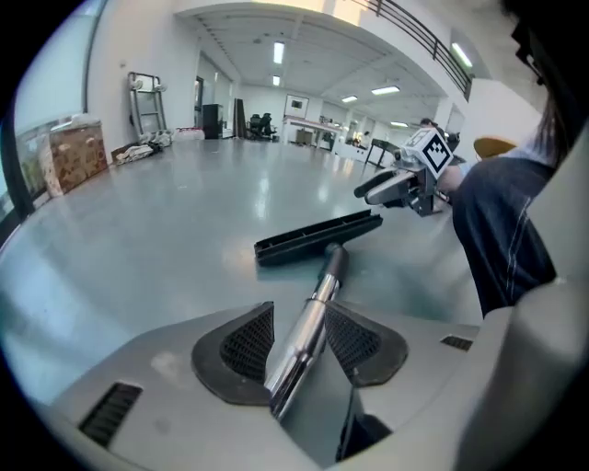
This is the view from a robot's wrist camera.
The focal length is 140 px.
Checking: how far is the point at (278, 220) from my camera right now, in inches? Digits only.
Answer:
13.7
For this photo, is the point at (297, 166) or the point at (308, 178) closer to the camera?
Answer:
point at (308, 178)
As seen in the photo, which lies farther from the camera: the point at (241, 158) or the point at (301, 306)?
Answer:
point at (241, 158)
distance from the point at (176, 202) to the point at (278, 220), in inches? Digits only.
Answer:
12.3
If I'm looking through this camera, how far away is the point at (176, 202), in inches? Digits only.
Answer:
12.8
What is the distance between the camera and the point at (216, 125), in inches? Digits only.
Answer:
101.1
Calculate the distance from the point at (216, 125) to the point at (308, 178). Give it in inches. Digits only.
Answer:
142.1
